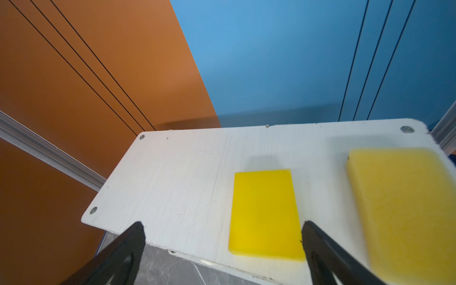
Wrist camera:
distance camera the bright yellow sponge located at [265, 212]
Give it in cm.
The camera is 17.2cm from the bright yellow sponge located at [265, 212].
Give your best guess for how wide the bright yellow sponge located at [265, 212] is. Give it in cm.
Somewhere near 7.0cm.
